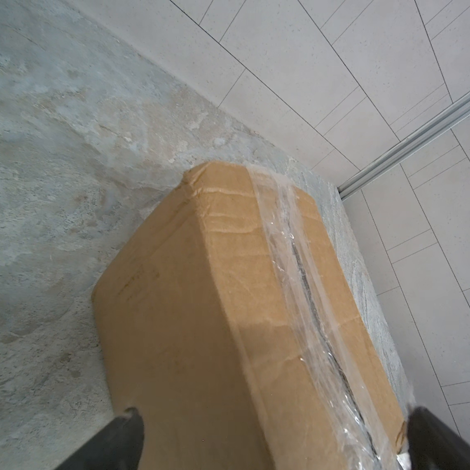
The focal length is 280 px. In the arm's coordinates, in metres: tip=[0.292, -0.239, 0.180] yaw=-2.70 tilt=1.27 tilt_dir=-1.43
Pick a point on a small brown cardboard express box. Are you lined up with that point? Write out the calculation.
Small brown cardboard express box: pixel (203, 359)
Going straight down, the gripper lands at: (95, 466)
Gap right in the picture ≈ -0.006 m (measured in the arm's xy plane; from this camera angle, the point appears right of the landing spot)
Gap up in the picture ≈ 0.031 m
Picture right, in the arm's axes = (cos(yaw), sin(yaw)) = (cos(-2.70), sin(-2.70)) = (-0.904, -0.427)
Picture up, in the arm's axes = (-sin(yaw), cos(yaw)) = (0.427, -0.904)
Move = gap right · picture right + gap up · picture up = -0.006 · (-0.904, -0.427) + 0.031 · (0.427, -0.904) = (0.019, -0.025) m
Goal = tip + move = (0.292, -0.239) + (0.019, -0.025) = (0.311, -0.264) m
Distance to move = √(0.019² + (-0.025)²) = 0.031 m
Lined up (within 0.02 m)? 0.031 ≥ 0.02, so no
